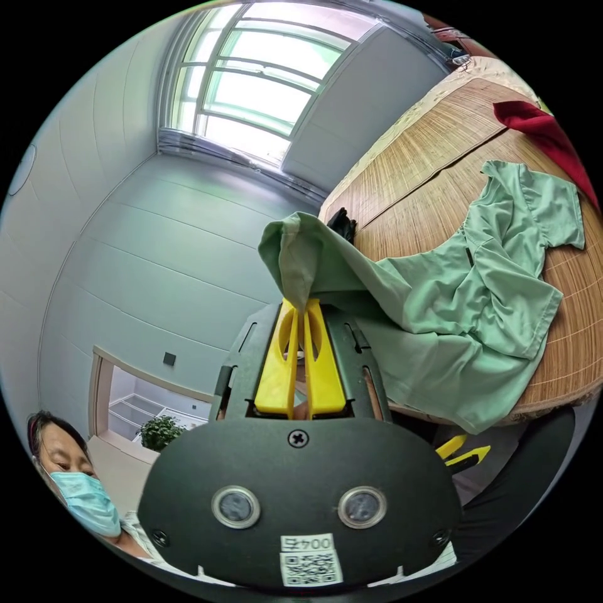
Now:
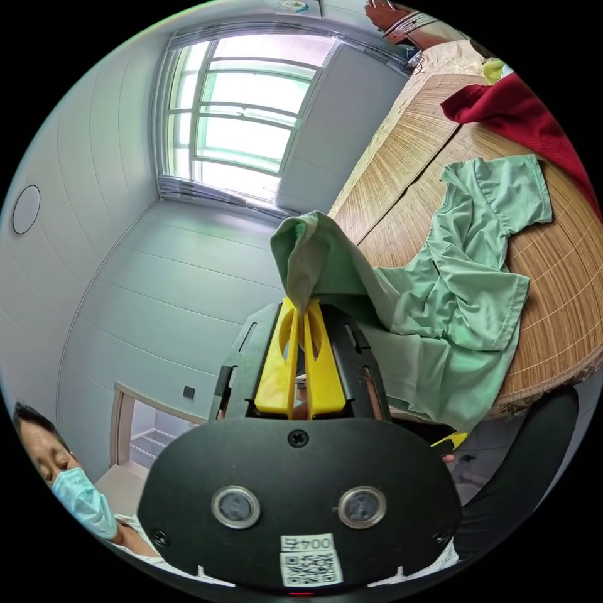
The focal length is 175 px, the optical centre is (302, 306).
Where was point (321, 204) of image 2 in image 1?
[331, 174]
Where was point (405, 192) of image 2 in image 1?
[437, 175]
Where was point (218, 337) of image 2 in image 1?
[206, 302]
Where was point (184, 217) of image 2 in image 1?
[181, 172]
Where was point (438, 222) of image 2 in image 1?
[479, 212]
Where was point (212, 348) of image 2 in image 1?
[198, 313]
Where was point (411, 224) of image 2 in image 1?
[441, 208]
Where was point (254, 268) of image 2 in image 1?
[250, 232]
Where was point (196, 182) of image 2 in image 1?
[199, 137]
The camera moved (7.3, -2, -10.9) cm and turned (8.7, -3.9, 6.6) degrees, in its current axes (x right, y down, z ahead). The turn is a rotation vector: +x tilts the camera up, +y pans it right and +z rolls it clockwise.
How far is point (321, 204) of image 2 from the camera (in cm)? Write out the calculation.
Same point in image 1: (331, 174)
Lens distortion: too large to triangulate
Depth ≈ 285.3 cm
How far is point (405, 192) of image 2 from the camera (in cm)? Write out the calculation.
Same point in image 1: (437, 175)
Lens distortion: too large to triangulate
Depth ≈ 67.6 cm
